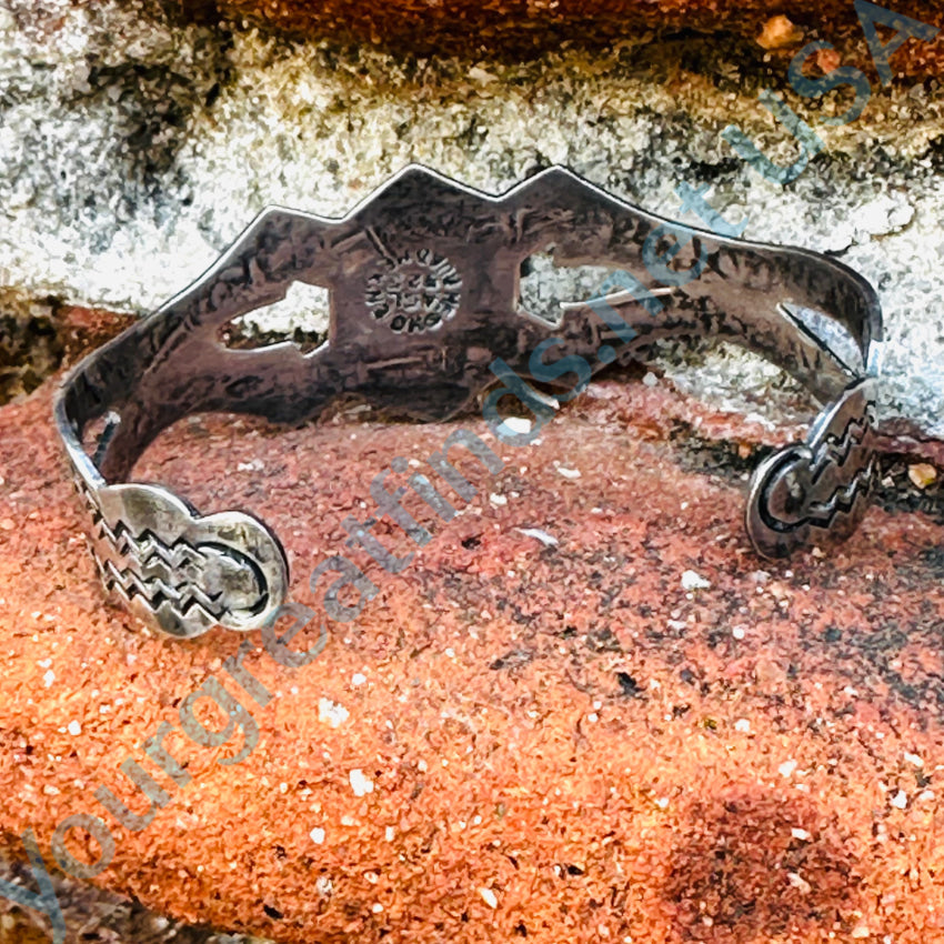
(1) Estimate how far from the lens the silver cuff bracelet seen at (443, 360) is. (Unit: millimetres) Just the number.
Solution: 154
